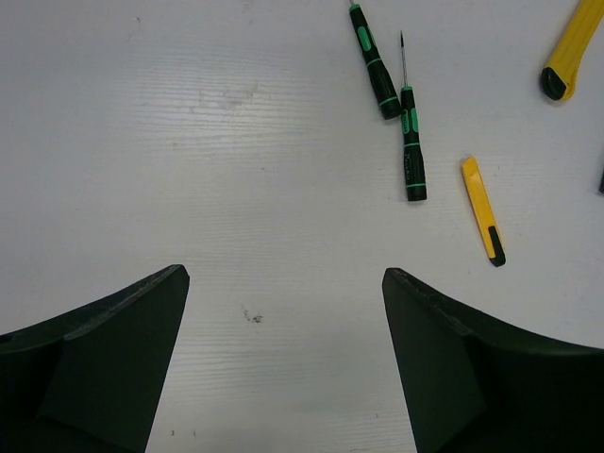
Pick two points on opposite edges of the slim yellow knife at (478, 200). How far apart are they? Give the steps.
Physical size ≈ 10.0 cm
Edges: (466, 159), (499, 265)
Size in pixels = √((499 − 466)² + (265 − 159)²) = 111 px
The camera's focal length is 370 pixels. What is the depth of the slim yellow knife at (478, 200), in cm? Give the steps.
Distance from the camera = focal length × physical size ÷ size in pixels = 370 × 10.0 ÷ 111 = 33.3 cm
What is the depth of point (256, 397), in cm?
32.4
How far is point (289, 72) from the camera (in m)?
0.309
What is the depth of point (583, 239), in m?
0.339
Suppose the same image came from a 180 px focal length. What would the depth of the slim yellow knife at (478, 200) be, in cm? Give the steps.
Distance from the camera = focal length × physical size ÷ size in pixels = 180 × 10.0 ÷ 111 = 16.2 cm
